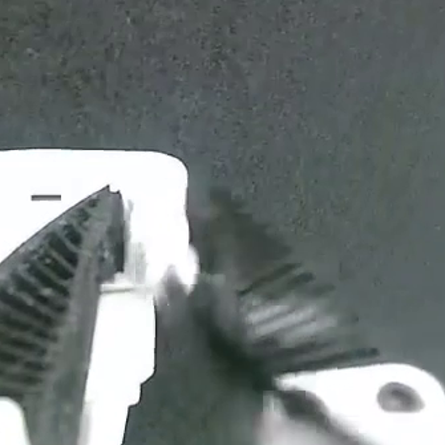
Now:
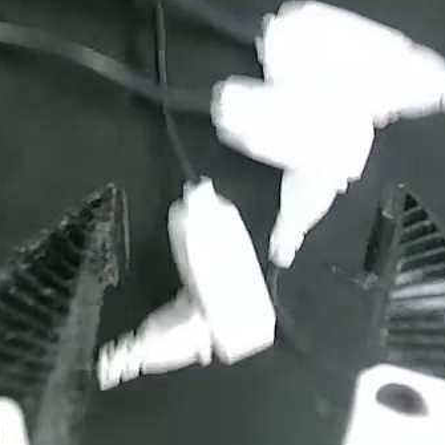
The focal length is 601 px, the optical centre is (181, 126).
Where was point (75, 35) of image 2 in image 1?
out of view
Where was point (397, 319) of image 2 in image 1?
on the gripper
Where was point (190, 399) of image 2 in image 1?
out of view
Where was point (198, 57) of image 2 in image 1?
out of view
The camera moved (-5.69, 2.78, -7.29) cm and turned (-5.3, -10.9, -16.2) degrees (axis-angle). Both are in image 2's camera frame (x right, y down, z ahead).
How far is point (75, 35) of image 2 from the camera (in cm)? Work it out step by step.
Same point in image 1: out of view, so can't triangulate
Depth by eye ≈ 19.2 cm
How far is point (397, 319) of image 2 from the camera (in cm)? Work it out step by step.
Same point in image 1: it moves with the camera, so can't triangulate
Depth by eye ≈ 9.0 cm
